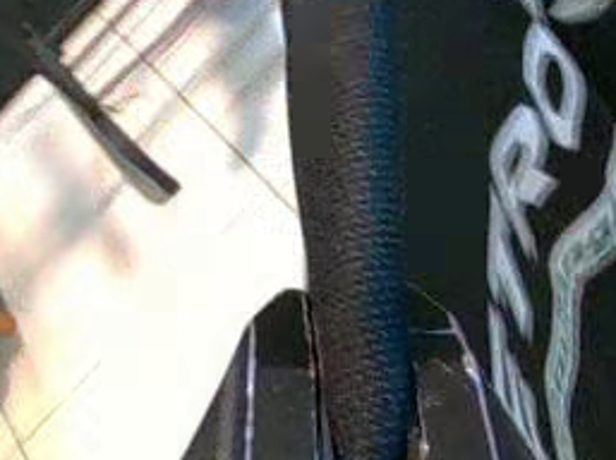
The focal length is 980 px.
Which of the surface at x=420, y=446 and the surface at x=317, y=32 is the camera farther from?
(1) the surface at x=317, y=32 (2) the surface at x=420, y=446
1
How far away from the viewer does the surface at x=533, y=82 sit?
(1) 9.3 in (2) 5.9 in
1
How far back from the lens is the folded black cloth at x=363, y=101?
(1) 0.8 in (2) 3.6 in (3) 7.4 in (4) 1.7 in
2
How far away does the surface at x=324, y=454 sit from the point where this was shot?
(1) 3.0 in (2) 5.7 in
1
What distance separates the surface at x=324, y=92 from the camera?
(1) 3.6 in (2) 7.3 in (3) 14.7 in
1
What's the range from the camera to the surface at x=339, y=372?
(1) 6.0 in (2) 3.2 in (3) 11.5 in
2
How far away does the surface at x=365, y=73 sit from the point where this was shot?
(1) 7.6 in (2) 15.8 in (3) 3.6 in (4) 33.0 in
3
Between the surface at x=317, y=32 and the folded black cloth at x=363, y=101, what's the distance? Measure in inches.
0.4 in.
